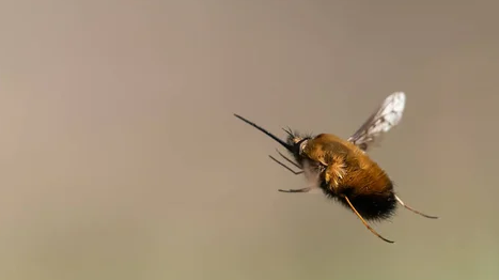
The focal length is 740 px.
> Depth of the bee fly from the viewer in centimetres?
6.2
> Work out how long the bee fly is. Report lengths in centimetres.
1.9
